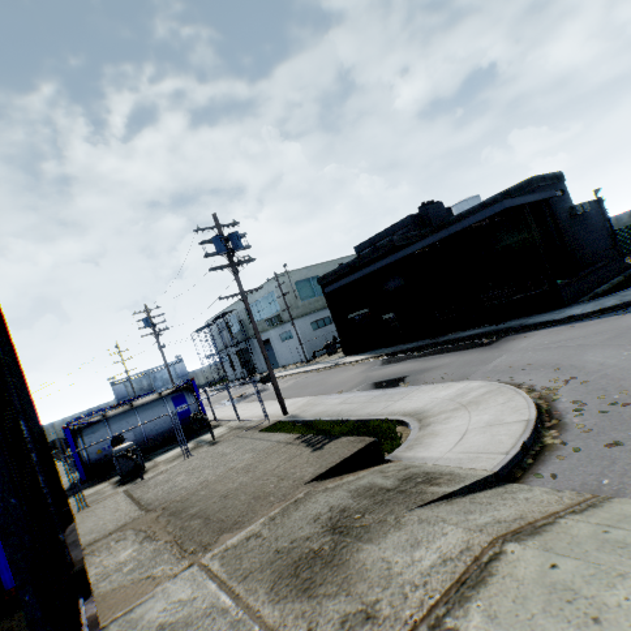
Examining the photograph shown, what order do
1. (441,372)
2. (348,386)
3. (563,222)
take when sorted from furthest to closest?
(563,222) > (348,386) > (441,372)

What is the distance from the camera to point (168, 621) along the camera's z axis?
5.47 metres

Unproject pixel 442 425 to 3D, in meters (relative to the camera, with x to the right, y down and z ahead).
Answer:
(3.17, 2.74, 10.31)

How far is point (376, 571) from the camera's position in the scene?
15.9 feet

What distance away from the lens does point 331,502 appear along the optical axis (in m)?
7.13

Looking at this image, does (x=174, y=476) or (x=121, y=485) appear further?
(x=121, y=485)

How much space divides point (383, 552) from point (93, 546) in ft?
24.8

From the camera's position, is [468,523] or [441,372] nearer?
[468,523]

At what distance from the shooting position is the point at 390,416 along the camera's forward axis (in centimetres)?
1280

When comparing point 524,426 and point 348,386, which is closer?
point 524,426

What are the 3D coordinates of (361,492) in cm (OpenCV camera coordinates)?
(82, 307, 728)

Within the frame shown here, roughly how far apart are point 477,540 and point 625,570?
145 cm

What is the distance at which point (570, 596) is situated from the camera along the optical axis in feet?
11.6

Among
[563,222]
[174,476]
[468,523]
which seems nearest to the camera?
[468,523]

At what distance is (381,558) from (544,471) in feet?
11.8

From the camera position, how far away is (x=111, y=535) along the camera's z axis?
32.2 feet

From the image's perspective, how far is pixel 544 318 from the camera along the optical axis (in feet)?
63.6

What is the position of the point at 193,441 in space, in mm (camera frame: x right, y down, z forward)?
(-6212, 6472, 21676)

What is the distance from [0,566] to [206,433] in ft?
46.7

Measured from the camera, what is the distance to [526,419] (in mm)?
8804

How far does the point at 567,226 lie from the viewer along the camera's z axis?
961 inches

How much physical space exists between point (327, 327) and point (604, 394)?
38.4 meters

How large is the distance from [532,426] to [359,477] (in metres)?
3.63
